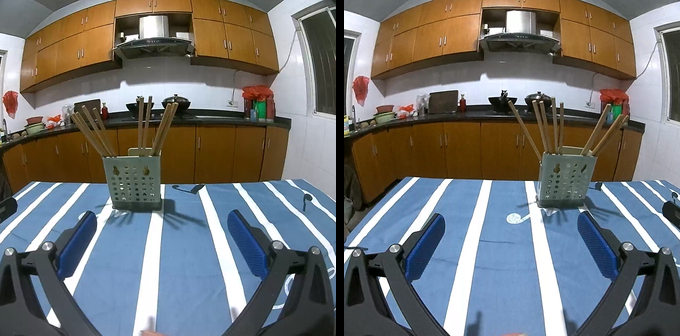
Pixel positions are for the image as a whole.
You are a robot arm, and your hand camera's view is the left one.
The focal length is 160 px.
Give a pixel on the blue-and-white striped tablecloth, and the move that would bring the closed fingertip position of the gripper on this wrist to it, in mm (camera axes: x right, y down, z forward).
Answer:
(184, 253), offset (35, 122, 135)

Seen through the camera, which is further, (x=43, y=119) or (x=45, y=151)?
(x=43, y=119)

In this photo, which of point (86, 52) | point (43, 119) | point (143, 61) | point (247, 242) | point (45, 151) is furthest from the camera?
point (43, 119)

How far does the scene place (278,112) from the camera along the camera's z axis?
1.65 m

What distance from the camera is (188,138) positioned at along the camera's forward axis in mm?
1533

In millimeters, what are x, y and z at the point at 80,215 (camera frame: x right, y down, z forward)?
(-230, 125, 360)

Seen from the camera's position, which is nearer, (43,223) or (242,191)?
(43,223)

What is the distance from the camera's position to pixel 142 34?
1342 millimetres

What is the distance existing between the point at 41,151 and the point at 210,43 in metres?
2.42

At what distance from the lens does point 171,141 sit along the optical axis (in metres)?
1.54

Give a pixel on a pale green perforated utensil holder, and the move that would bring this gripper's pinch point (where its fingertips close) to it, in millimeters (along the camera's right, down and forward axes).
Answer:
(134, 181), offset (-76, -5, 240)

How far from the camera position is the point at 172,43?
51.76 inches

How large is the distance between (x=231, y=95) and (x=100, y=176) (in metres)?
1.99

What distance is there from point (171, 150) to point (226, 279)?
141.9cm

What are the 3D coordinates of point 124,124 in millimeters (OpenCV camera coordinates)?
(-419, -425, 1477)

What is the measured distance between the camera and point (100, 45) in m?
1.32

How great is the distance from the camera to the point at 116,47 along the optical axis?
129.4 cm

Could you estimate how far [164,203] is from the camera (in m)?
0.43

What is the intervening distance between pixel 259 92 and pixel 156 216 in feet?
6.84
